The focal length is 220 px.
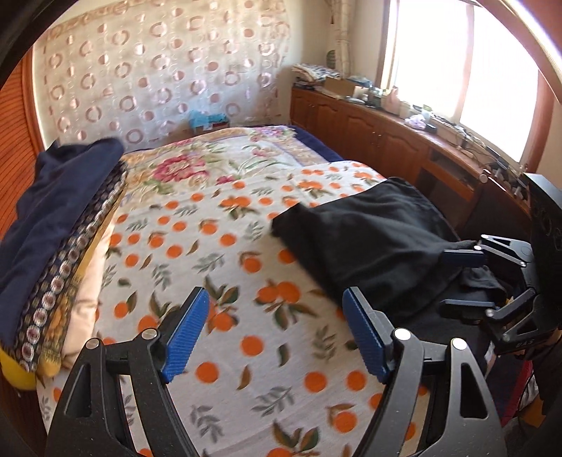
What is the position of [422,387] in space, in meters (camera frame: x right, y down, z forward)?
(0.143, 0.145, 0.137)

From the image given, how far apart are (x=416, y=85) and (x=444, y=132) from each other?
488 millimetres

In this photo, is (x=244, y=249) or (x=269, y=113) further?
(x=269, y=113)

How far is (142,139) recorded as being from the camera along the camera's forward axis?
56.62 inches

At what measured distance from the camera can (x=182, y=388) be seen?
5.37 inches

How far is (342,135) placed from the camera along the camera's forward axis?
4.902 feet

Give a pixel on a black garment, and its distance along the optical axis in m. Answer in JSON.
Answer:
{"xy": [369, 239], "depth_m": 0.227}

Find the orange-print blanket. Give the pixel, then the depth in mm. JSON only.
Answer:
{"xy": [218, 246], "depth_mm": 250}

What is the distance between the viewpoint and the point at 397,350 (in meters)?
0.064

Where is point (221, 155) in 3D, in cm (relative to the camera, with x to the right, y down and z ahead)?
(-25.9, -39.6, 97.8)

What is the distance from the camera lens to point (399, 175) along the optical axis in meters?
1.206

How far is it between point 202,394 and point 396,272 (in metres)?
0.211

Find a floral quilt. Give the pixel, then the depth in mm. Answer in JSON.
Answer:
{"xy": [197, 165], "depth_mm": 898}

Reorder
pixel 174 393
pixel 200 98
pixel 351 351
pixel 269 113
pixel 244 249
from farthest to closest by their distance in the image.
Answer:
pixel 269 113
pixel 200 98
pixel 244 249
pixel 351 351
pixel 174 393

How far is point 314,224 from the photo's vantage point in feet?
0.870

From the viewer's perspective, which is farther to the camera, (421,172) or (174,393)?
(421,172)

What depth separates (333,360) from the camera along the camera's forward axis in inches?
6.55

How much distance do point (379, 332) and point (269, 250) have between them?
18.7cm

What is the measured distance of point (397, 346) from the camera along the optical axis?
0.064m

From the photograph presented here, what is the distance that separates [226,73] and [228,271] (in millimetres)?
1864
